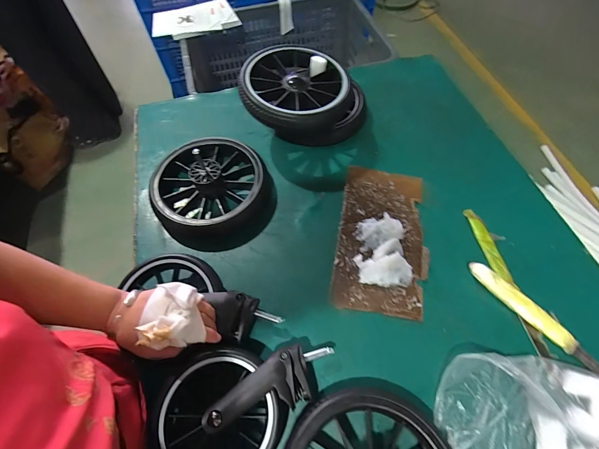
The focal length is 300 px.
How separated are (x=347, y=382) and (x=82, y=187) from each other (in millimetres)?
1542

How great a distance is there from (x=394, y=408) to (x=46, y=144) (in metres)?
1.77

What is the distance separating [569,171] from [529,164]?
0.17 metres

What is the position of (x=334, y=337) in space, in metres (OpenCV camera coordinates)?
(0.056, 0.183, 0.484)

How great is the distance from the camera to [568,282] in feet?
1.89

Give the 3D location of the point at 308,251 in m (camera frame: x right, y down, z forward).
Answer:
(0.017, 0.050, 0.548)

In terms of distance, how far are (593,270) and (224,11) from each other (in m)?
1.13

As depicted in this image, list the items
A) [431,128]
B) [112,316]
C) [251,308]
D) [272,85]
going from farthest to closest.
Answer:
[431,128] → [272,85] → [251,308] → [112,316]

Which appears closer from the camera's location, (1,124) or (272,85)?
(272,85)

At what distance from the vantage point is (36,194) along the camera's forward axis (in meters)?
1.40

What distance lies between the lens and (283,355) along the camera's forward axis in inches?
16.70

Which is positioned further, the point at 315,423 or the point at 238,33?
the point at 238,33

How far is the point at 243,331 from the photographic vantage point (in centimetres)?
46.0

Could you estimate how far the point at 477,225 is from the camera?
56.0 cm

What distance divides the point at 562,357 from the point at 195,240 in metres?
0.62

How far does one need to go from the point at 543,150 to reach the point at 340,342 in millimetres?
1570

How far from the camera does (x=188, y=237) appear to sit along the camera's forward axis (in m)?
0.55

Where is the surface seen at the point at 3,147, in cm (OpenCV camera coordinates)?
(-134.0, -34.9, 135.8)

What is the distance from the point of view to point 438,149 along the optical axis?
687 mm

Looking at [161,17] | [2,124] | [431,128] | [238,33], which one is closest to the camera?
[431,128]

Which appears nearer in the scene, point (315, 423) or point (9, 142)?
point (315, 423)

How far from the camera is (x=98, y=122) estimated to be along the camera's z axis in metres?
1.47

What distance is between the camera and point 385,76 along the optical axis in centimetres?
76.7
